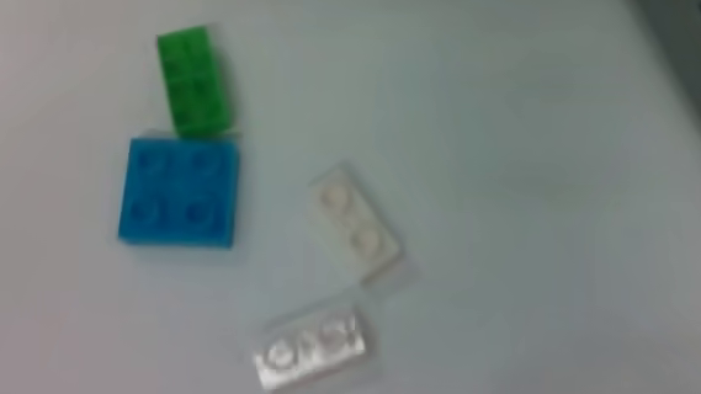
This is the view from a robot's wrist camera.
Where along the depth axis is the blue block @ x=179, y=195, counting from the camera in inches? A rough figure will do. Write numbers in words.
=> nine inches
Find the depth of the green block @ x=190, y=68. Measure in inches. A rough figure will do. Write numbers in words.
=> nine inches
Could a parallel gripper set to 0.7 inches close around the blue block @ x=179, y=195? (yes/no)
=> no
